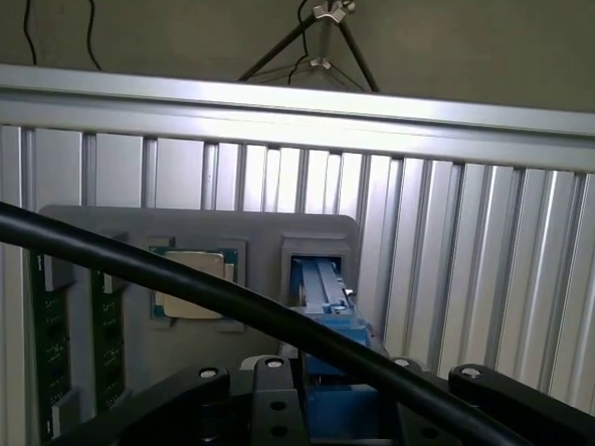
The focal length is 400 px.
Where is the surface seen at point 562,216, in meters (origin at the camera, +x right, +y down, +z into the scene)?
(0.177, -0.004, 0.262)

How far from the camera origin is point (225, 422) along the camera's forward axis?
3.90 inches

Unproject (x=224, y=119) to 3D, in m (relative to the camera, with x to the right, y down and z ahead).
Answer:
(-0.047, -0.067, 0.256)

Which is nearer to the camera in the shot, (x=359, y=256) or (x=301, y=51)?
(x=359, y=256)

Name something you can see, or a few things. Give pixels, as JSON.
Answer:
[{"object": "disk", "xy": [323, 284]}]

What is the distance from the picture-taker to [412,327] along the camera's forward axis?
26.7cm

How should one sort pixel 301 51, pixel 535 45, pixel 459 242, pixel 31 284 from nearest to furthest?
pixel 31 284
pixel 459 242
pixel 301 51
pixel 535 45

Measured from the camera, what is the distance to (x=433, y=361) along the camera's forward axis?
26.9cm

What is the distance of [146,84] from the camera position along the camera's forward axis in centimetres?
25.2

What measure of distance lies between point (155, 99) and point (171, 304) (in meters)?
0.130

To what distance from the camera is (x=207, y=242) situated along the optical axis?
9.76 inches

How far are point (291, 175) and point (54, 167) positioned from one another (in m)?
0.154

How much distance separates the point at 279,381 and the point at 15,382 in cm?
26.8

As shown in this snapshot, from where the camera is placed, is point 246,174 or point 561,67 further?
point 561,67

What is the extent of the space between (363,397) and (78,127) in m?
0.243

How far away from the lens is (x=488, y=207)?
0.857ft

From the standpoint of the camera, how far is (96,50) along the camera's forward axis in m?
1.077

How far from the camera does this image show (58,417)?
0.248 m
